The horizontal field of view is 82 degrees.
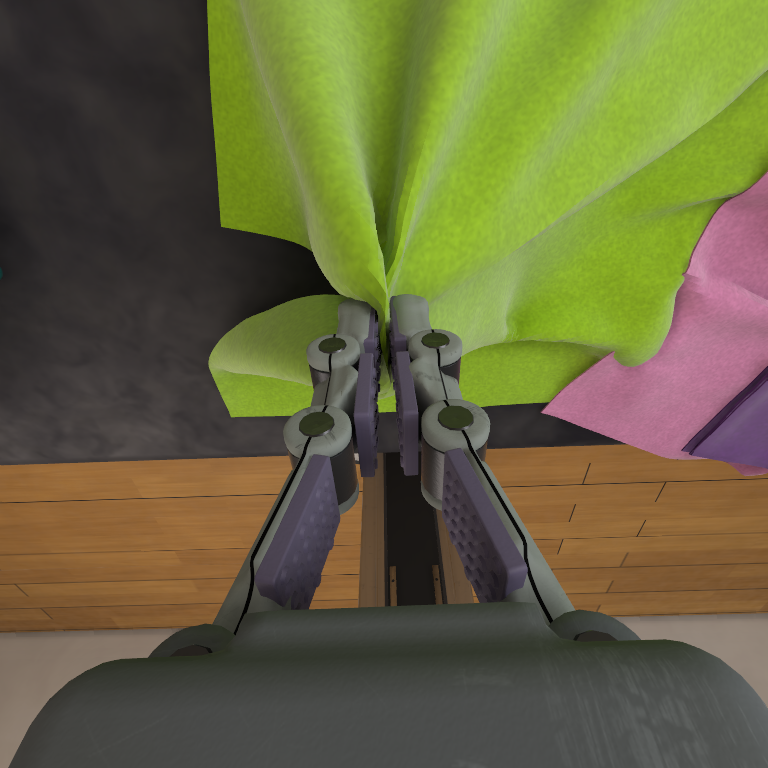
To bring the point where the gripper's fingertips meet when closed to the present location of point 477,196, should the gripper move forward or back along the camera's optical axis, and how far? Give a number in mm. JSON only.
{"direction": "forward", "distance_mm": 20}

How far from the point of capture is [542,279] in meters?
0.283

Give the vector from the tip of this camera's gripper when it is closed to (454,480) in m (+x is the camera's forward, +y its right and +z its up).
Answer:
(-0.053, 0.014, -0.030)

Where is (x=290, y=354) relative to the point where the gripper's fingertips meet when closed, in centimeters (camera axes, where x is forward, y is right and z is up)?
(5.5, -4.2, 0.3)

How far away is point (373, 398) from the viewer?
115 millimetres

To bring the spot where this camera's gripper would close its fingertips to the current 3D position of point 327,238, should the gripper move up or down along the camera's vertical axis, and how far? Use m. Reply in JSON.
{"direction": "up", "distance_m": 0.036}

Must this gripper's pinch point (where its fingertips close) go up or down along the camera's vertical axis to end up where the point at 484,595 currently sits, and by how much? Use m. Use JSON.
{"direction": "down", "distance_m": 0.050}

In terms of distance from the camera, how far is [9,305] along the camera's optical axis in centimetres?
30.7

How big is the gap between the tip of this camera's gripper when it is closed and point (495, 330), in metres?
0.139

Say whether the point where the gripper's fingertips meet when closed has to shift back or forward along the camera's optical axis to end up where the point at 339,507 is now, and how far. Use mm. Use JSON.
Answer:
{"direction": "back", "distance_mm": 37}

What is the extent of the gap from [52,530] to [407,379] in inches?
90.31

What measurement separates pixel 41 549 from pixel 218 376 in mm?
2217

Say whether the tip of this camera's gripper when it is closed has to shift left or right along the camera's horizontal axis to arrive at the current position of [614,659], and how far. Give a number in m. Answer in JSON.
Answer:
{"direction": "right", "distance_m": 0.024}

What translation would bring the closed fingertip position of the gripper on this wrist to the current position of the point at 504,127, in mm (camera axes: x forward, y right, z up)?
(23, 44, 85)

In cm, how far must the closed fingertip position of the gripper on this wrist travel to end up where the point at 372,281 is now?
2.3

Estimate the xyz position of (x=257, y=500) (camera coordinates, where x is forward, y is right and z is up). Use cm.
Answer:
(171.5, -49.6, -45.7)

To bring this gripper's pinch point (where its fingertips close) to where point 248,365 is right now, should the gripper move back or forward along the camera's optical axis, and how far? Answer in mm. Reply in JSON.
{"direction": "forward", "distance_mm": 98}

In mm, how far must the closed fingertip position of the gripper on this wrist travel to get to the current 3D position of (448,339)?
26

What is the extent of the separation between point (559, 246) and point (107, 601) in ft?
8.874

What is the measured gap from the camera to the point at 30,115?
238mm
